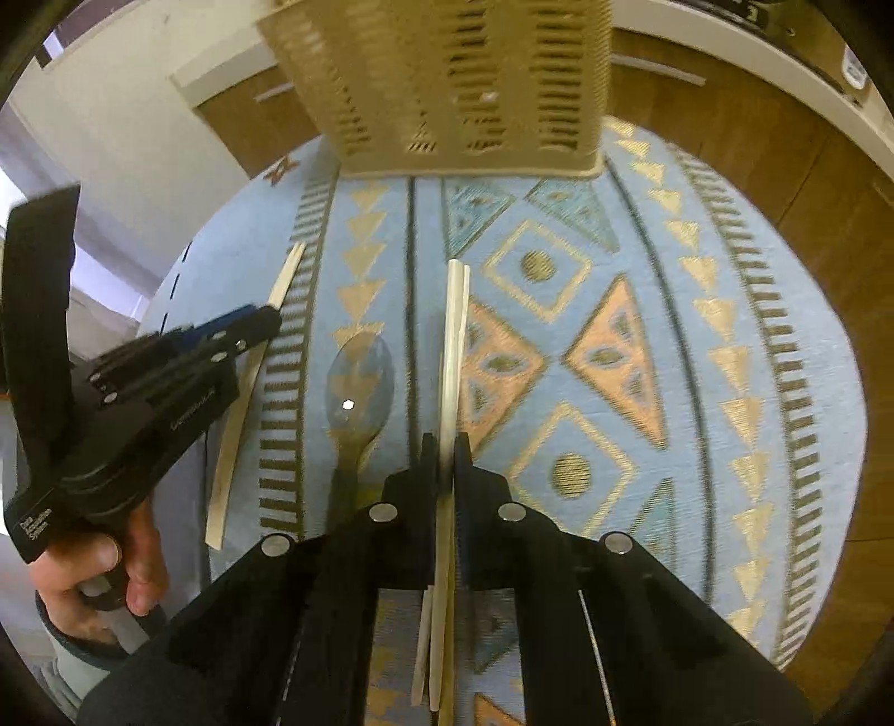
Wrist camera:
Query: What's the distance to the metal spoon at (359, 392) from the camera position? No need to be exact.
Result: 16cm
